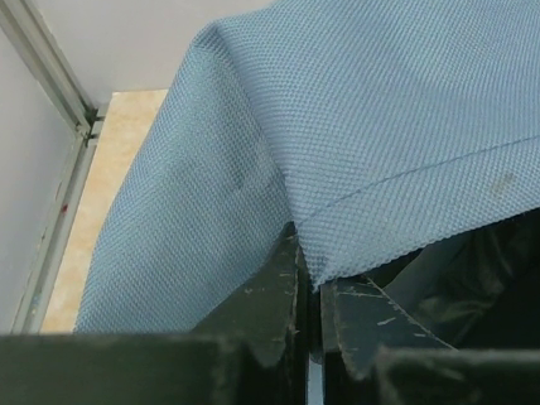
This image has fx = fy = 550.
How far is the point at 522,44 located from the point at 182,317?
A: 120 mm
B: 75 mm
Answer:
A: 120 mm
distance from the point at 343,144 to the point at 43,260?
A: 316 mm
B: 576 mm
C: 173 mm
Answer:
B: 576 mm
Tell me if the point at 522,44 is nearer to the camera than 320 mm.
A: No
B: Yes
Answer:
B: Yes
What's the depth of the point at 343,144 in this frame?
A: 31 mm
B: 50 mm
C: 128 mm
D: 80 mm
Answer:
C: 128 mm
